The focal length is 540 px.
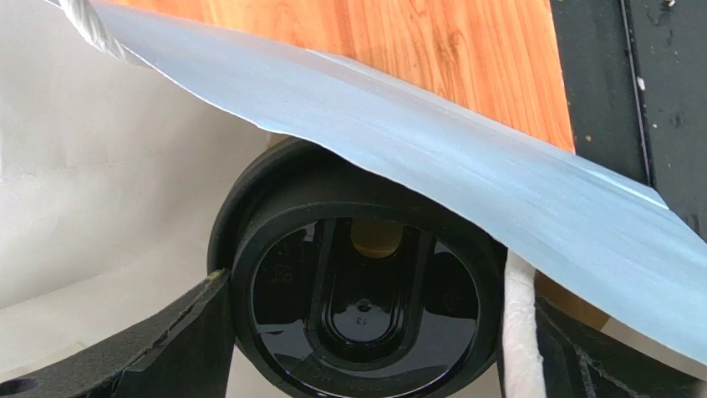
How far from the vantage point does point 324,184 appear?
0.433 ft

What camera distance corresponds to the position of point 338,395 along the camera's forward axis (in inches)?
5.58

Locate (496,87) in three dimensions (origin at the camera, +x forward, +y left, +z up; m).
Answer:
(0.331, -0.087, 0.068)

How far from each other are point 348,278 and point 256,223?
0.089 ft

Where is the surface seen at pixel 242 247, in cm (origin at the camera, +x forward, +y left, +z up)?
(13.4, 2.7, -1.2)

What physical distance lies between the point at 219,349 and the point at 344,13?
0.28 meters

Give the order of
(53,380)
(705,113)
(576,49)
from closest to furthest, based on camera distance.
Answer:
(53,380)
(705,113)
(576,49)

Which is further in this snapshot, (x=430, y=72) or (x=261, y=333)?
(x=430, y=72)

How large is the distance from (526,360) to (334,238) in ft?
0.17

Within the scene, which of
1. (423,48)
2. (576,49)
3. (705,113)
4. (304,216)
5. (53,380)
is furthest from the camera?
(423,48)

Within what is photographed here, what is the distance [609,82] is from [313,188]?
248 mm

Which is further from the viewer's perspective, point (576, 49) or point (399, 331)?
point (576, 49)

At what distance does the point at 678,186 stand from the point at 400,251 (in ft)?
0.79

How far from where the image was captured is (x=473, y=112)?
32.4cm

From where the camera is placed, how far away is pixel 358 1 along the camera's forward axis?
0.35m

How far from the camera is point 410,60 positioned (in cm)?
34.7

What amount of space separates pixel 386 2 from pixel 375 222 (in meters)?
0.25

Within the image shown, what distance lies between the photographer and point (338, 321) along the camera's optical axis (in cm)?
14.1

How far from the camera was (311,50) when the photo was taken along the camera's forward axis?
0.36 metres

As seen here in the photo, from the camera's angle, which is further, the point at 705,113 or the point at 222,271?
the point at 705,113

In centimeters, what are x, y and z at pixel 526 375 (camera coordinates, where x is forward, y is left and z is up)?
(11.3, -3.7, -3.8)

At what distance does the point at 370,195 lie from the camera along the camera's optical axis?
0.13m

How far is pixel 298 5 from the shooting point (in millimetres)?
368
